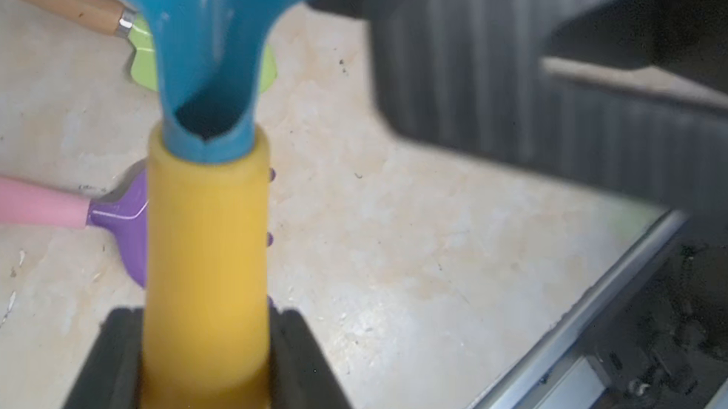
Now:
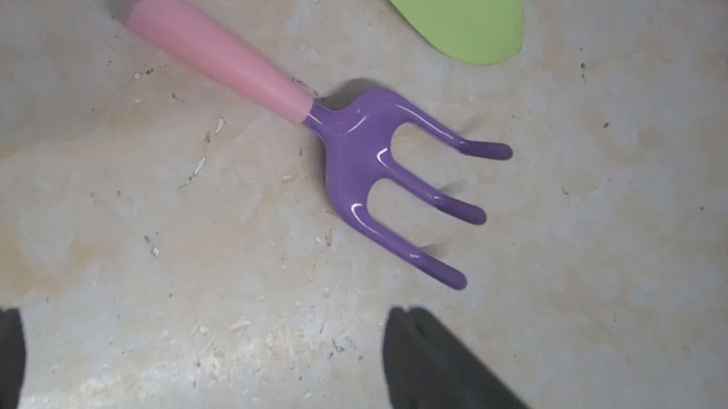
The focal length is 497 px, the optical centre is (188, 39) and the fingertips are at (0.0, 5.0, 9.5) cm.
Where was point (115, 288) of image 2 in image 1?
out of view
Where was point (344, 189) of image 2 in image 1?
[146, 264]
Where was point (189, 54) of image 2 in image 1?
out of view
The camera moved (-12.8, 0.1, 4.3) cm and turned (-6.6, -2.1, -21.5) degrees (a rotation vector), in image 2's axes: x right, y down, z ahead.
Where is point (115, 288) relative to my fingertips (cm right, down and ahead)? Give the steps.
Same point in image 1: out of view, so can't triangulate
Estimated depth ≈ 22.6 cm
Right of the camera ≈ -3.4 cm
Down from the camera ≈ 10.6 cm
From the fingertips = (right, down, depth) − fingertips = (-3.4, 10.6, 22.6) − (0.0, 5.0, 9.5) = (-3.4, 5.6, 13.1) cm
If I closed now, would that point be between the fingertips? no
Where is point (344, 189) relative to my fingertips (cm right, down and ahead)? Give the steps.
Same point in image 1: (146, 264)
Lens distortion: small
With the camera's turn undone = (146, 264) rotated by (6.6, 2.1, 21.5) degrees = (100, 173)
Shift in x = 100 − 344 = -244 px
Pixels from centre = 100 − 188 = -88 px
Depth = (focal length × move right − pixels from centre × move ahead) ÷ shift = (497 × (-12.8) − (-88) × 4.3) ÷ (-244) = (-6361.6 − (-378.4)) ÷ (-244) = -5983.2 ÷ (-244) = 24.5 cm
Right of the camera ≈ 7.6 cm
Down from the camera ≈ 6.9 cm
From the fingertips = (right, down, depth) − fingertips = (7.6, 6.9, 24.5) − (0.0, 5.0, 9.5) = (7.6, 1.9, 15.0) cm
If I closed now, would that point be between the fingertips? no
